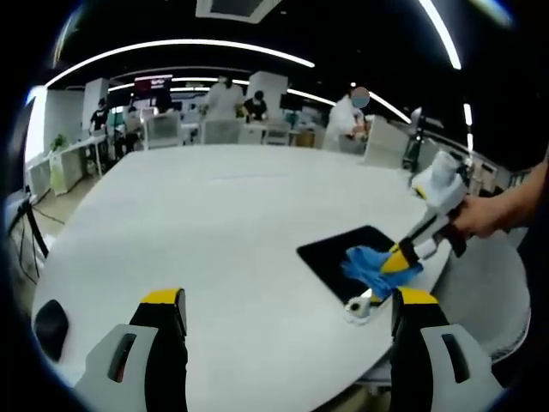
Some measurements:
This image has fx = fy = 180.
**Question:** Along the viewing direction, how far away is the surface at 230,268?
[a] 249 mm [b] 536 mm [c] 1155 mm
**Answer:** [a] 249 mm

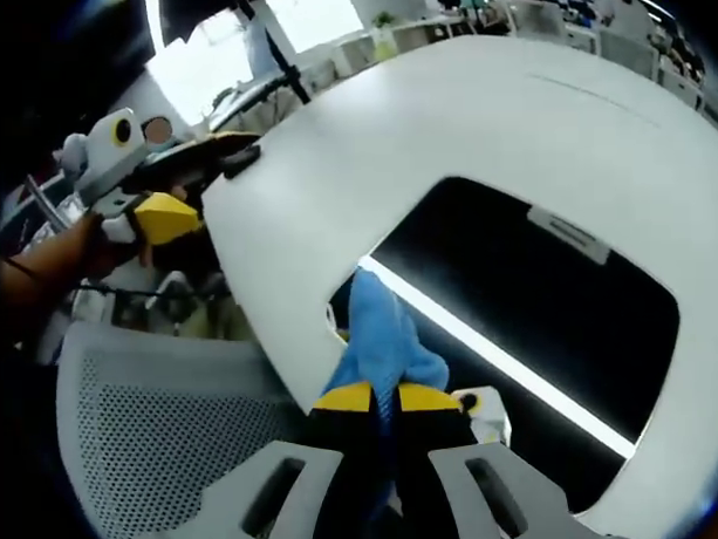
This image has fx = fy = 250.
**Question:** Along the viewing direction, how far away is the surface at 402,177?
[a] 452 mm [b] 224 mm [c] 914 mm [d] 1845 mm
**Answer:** [b] 224 mm

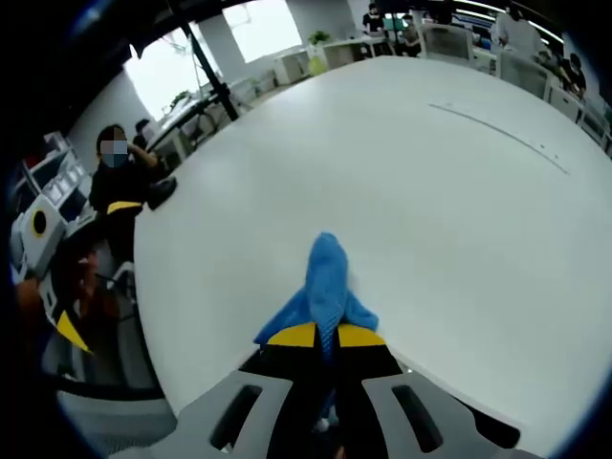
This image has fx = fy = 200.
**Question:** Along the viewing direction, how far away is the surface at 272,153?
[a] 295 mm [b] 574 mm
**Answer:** [a] 295 mm

